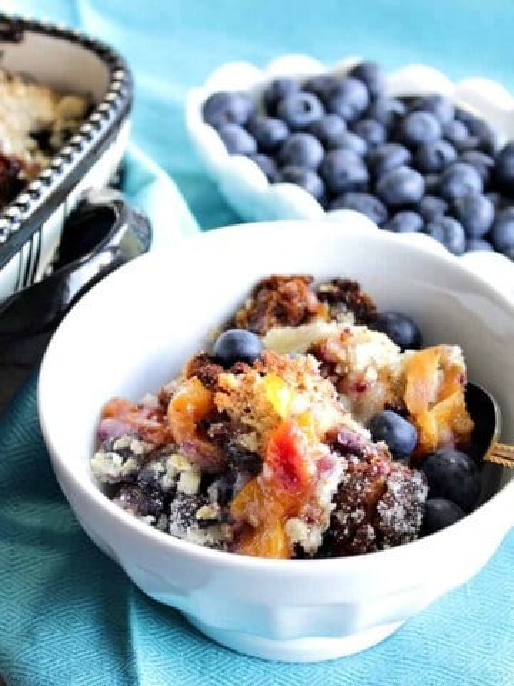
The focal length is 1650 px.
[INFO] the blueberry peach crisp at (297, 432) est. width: 92 millimetres
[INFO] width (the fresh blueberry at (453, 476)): 14 millimetres
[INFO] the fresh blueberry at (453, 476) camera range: 402 millimetres
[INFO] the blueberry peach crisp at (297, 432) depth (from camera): 385 millimetres
